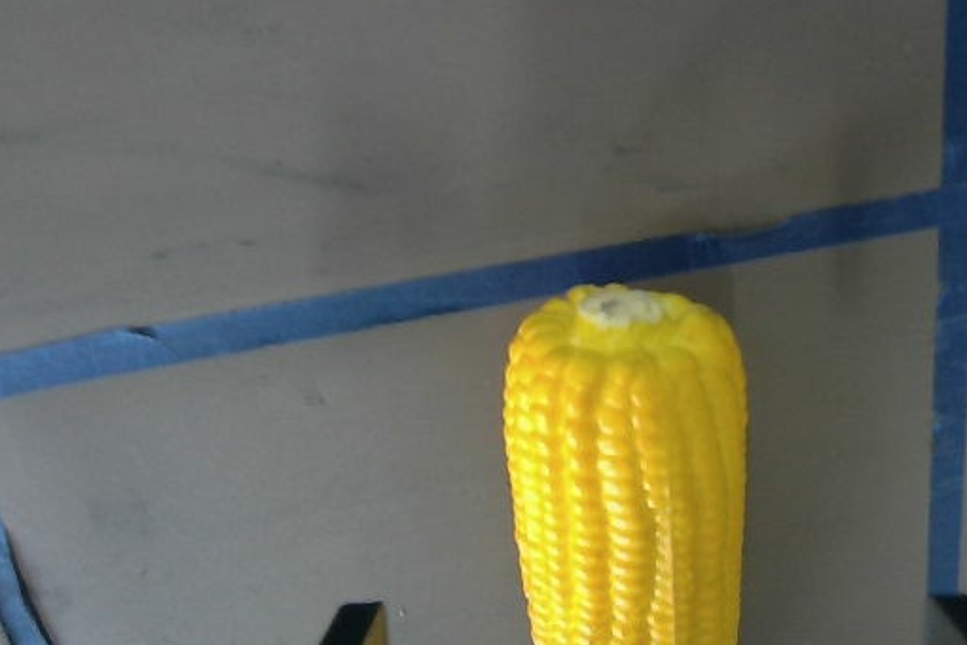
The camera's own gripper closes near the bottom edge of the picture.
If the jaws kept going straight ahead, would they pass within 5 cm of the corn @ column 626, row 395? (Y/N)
Y.
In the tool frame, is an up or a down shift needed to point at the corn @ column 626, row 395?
Up.
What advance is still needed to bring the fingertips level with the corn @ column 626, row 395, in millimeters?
13 mm.
